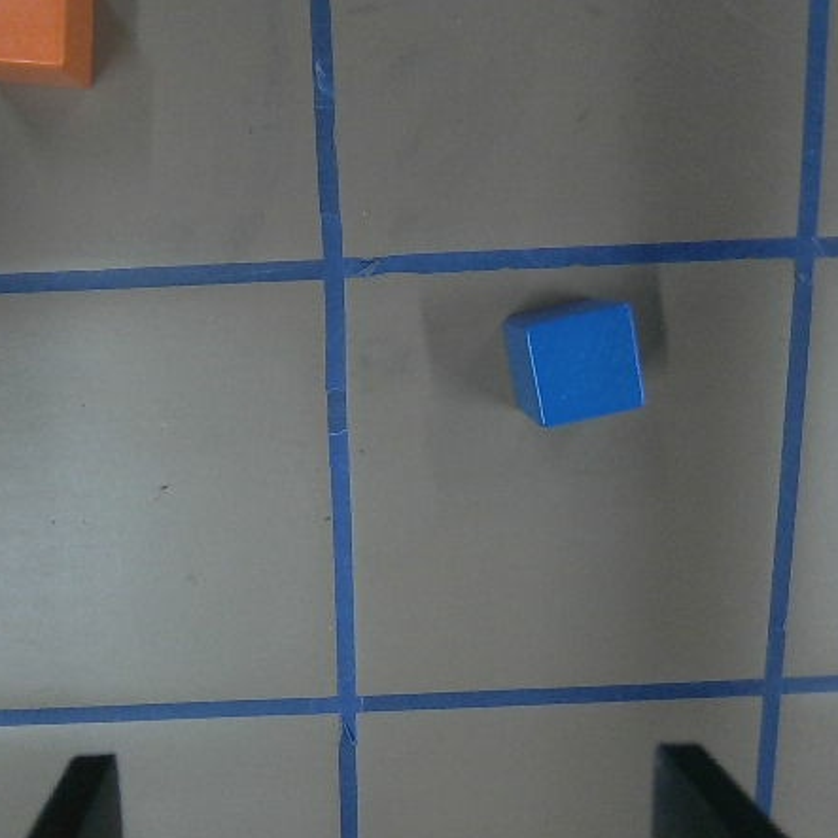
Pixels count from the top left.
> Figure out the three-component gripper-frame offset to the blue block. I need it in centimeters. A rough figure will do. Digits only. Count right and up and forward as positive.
[11, 7, 25]
